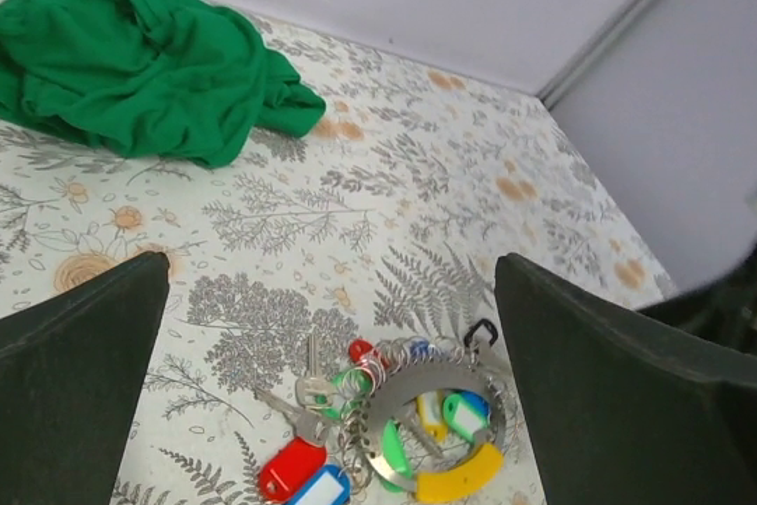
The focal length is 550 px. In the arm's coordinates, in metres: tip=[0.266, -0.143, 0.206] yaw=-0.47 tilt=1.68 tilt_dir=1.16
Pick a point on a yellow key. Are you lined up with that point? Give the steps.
Yellow key: at (437, 487)
Going straight down, the gripper lands at: (141, 491)
Offset right in the picture ≈ 0.177 m
Offset up in the picture ≈ 0.029 m
Picture right, in the arm's axes = (cos(yaw), sin(yaw)) = (cos(-0.47), sin(-0.47)) = (0.892, -0.453)
Picture up, in the arm's axes = (-sin(yaw), cos(yaw)) = (0.453, 0.892)
Move = offset right × picture right + offset up × picture up = 0.177 × (0.892, -0.453) + 0.029 × (0.453, 0.892) = (0.171, -0.054) m
New position = tip + move = (0.266, -0.143) + (0.171, -0.054) = (0.437, -0.197) m
Length of the move = √(0.171² + (-0.054)²) = 0.179 m
Lined up (within 0.02 m)? 0.179 ≥ 0.02, so no
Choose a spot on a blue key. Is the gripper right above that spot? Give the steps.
Blue key: at (325, 494)
Going straight down, the gripper lands at: (141, 491)
Offset right in the picture ≈ 0.099 m
Offset up in the picture ≈ 0.013 m
Picture right, in the arm's axes = (cos(yaw), sin(yaw)) = (cos(-0.47), sin(-0.47)) = (0.892, -0.453)
Picture up, in the arm's axes = (-sin(yaw), cos(yaw)) = (0.453, 0.892)
Move = offset right × picture right + offset up × picture up = 0.099 × (0.892, -0.453) + 0.013 × (0.453, 0.892) = (0.094, -0.033) m
New position = tip + move = (0.266, -0.143) + (0.094, -0.033) = (0.360, -0.176) m
Length of the move = √(0.094² + (-0.033)²) = 0.100 m
Lined up (within 0.02 m)? 0.100 ≥ 0.02, so no
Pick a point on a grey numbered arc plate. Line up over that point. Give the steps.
Grey numbered arc plate: at (430, 375)
Going straight down, the gripper lands at: (141, 491)
Offset right in the picture ≈ 0.186 m
Offset up in the picture ≈ 0.110 m
Picture right, in the arm's axes = (cos(yaw), sin(yaw)) = (cos(-0.47), sin(-0.47)) = (0.892, -0.453)
Picture up, in the arm's axes = (-sin(yaw), cos(yaw)) = (0.453, 0.892)
Move = offset right × picture right + offset up × picture up = 0.186 × (0.892, -0.453) + 0.110 × (0.453, 0.892) = (0.216, 0.014) m
New position = tip + move = (0.266, -0.143) + (0.216, 0.014) = (0.482, -0.129) m
Length of the move = √(0.216² + 0.014²) = 0.216 m
Already lined up (within 0.02 m)? 0.216 ≥ 0.02, so no
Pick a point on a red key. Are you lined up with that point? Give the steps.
Red key: at (297, 463)
Going straight down, the gripper lands at: (141, 491)
Offset right in the picture ≈ 0.081 m
Offset up in the picture ≈ 0.028 m
Picture right, in the arm's axes = (cos(yaw), sin(yaw)) = (cos(-0.47), sin(-0.47)) = (0.892, -0.453)
Picture up, in the arm's axes = (-sin(yaw), cos(yaw)) = (0.453, 0.892)
Move = offset right × picture right + offset up × picture up = 0.081 × (0.892, -0.453) + 0.028 × (0.453, 0.892) = (0.085, -0.012) m
New position = tip + move = (0.266, -0.143) + (0.085, -0.012) = (0.351, -0.155) m
Length of the move = √(0.085² + (-0.012)²) = 0.086 m
Lined up (within 0.02 m)? 0.086 ≥ 0.02, so no
